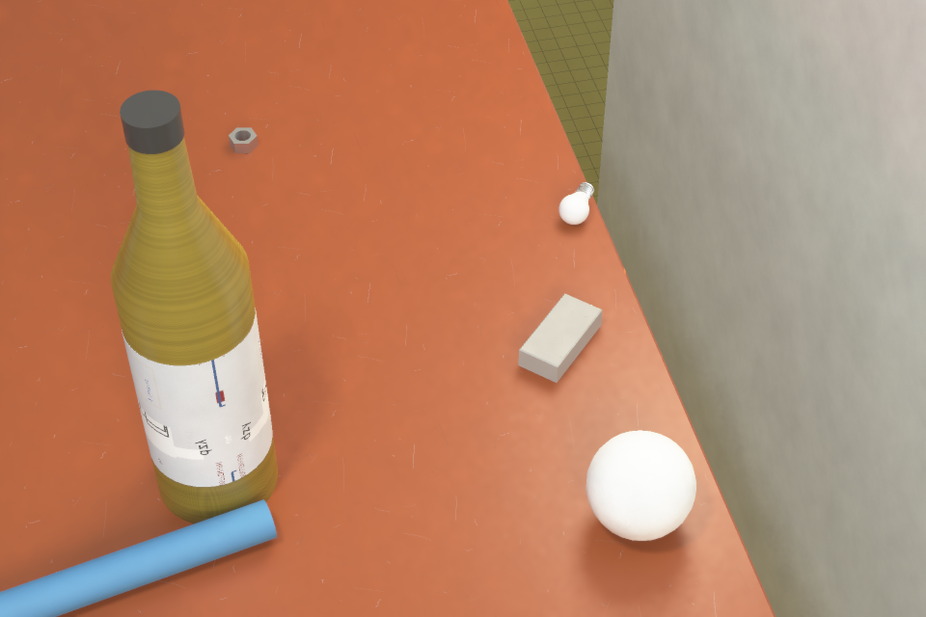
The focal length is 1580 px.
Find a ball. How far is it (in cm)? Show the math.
Position in the image: (640, 485)
Endpoints: (586, 485), (695, 485)
Size in pixels = 695 - 586 = 109 px
Physical size ≈ 6.5 cm
Distance from the camera = focal length × physical size / size in pixels = 1580 × 6.5 / 109 = 94.2 cm
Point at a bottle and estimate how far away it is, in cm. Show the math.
Position in the image: (190, 329)
Endpoints: (119, 318), (252, 288)
Size in pixels = √((252 - 119)² + (318 - 288)²) = 136 px
Physical size ≈ 7.4 cm
Distance from the camera = focal length × physical size / size in pixels = 1580 × 7.4 / 136 = 86.0 cm
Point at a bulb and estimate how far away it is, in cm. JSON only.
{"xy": [576, 204], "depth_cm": 115.4}
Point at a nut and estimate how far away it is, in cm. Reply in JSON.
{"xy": [243, 140], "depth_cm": 123.6}
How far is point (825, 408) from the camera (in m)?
1.35
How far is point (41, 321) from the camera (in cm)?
110.2
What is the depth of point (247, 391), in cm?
91.5
